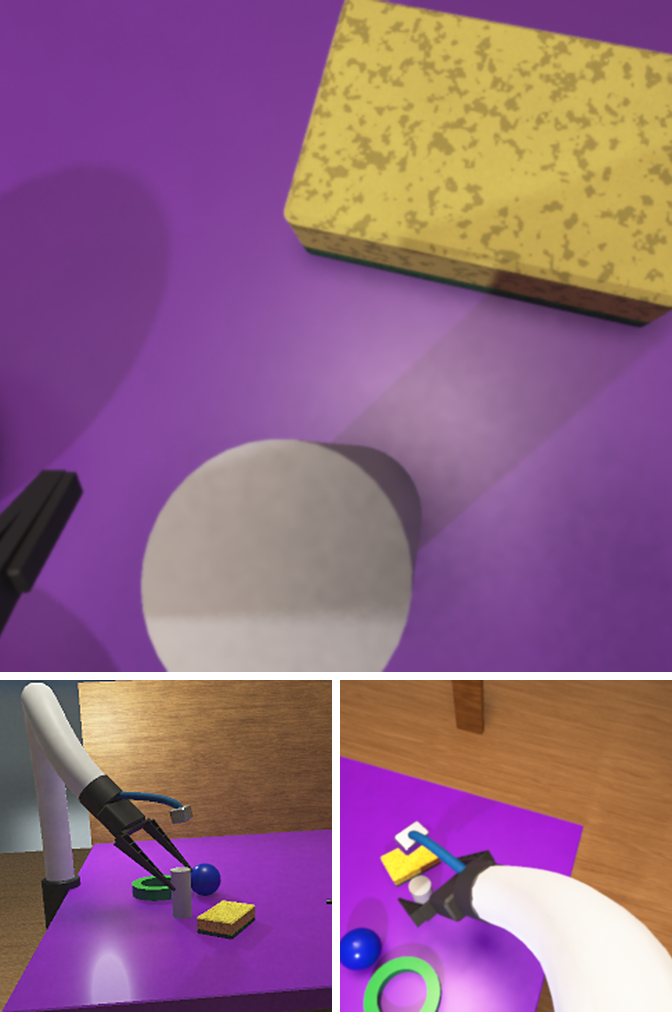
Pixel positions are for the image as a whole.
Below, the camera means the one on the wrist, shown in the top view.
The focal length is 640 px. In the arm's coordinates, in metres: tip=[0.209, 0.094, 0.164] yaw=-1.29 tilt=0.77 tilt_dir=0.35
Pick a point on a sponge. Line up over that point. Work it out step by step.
Sponge: pixel (508, 161)
Where the gripper would land if it went straight down: (407, 471)
Gap right in the picture ≈ 0.024 m
Gap up in the picture ≈ 0.073 m
Picture right, in the arm's axes = (cos(yaw), sin(yaw)) = (cos(-1.29), sin(-1.29)) = (0.277, -0.961)
Picture up, in the arm's axes = (-sin(yaw), cos(yaw)) = (0.961, 0.277)
Move = gap right × picture right + gap up × picture up = 0.024 × (0.277, -0.961) + 0.073 × (0.961, 0.277) = (0.077, -0.003) m
Target = tip + move = (0.209, 0.094) + (0.077, -0.003) = (0.286, 0.091) m
Length of the move = √(0.077² + (-0.003)²) = 0.077 m
Lined up before the move (within 0.02 m)? 0.077 ≥ 0.02, so no
